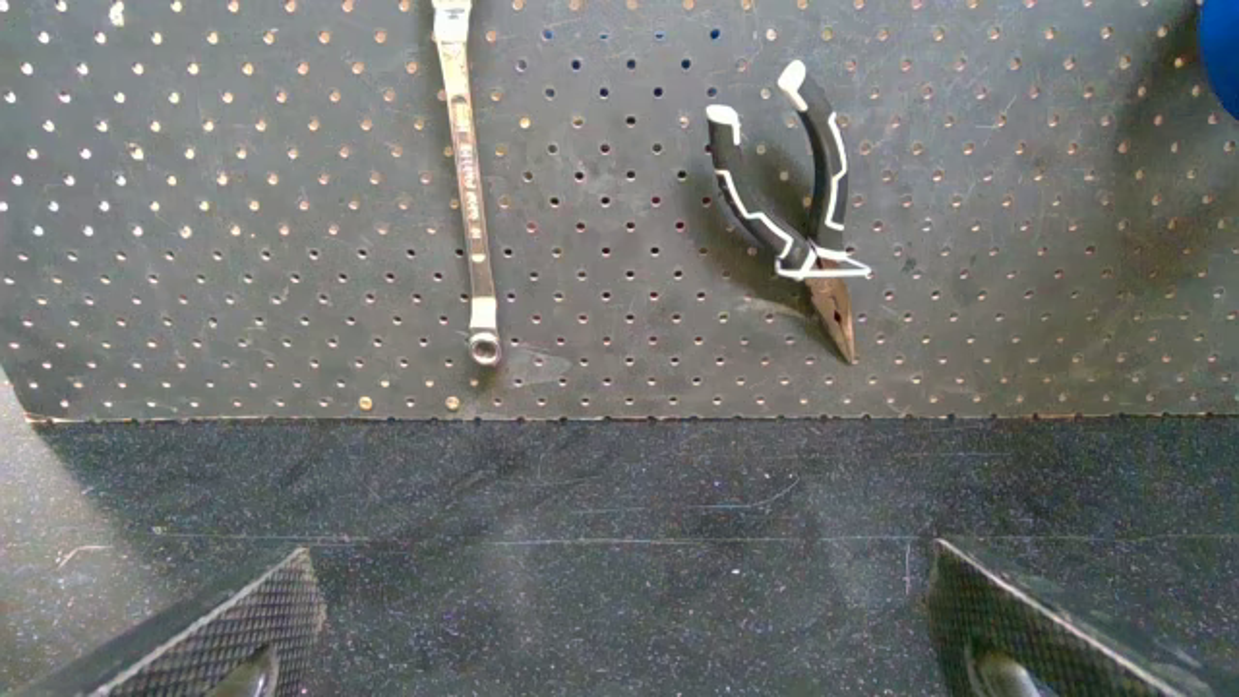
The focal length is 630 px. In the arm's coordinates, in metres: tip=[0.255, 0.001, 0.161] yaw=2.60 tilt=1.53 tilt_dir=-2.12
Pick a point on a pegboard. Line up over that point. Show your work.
Pegboard: pixel (231, 231)
Spot straight below the gripper: below the image
Error right in the image ≈ -0.216 m
Error up in the image ≈ 0.243 m
Image right, in the arm's axes = (cos(yaw), sin(yaw)) = (cos(2.60), sin(2.60)) = (-0.857, 0.516)
Image up, in the arm's axes = (-sin(yaw), cos(yaw)) = (-0.516, -0.857)
Move = error right · image right + error up · image up = -0.216 · (-0.857, 0.516) + 0.243 · (-0.516, -0.857) = (0.060, -0.320) m
Target = tip + move = (0.255, 0.001) + (0.060, -0.320) = (0.315, -0.319) m
Length of the move = √(0.060² + (-0.320)²) = 0.326 m
Lined up before moving (within 0.02 m)? 0.326 ≥ 0.02, so no
